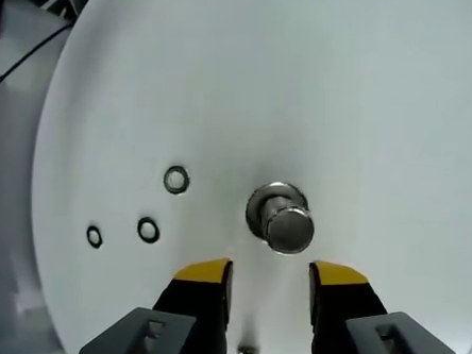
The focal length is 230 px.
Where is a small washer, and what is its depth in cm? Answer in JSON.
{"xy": [177, 180], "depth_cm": 14.2}
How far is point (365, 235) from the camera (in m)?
0.140
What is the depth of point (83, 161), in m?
0.142
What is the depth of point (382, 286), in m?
0.136
